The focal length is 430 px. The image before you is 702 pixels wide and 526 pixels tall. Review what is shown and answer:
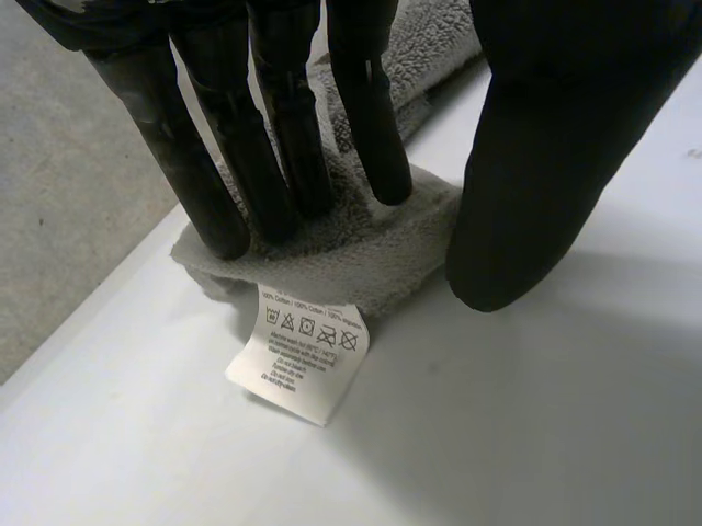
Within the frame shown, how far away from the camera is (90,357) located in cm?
41.7

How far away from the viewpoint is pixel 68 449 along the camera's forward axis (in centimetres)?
33.3

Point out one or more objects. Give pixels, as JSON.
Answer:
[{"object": "white care label", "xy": [298, 351]}]

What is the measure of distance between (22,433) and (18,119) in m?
0.354

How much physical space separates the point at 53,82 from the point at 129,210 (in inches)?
6.70

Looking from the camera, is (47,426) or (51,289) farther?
(51,289)

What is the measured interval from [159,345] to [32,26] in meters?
0.420

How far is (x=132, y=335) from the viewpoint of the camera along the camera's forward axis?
40.2cm

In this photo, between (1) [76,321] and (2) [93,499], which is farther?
(1) [76,321]

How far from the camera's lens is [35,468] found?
1.111 feet

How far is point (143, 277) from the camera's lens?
48.2cm

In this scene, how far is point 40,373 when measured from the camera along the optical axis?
0.460 metres

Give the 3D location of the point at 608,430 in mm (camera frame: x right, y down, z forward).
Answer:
(113, 72, 188)

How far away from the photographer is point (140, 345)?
0.386 meters

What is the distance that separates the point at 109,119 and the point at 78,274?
203mm

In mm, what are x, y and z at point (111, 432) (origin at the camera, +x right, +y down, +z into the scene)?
(-182, 125, 322)

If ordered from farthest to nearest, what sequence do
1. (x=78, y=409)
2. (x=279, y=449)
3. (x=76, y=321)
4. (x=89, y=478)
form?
(x=76, y=321) → (x=78, y=409) → (x=89, y=478) → (x=279, y=449)

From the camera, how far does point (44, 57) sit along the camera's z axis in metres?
0.505
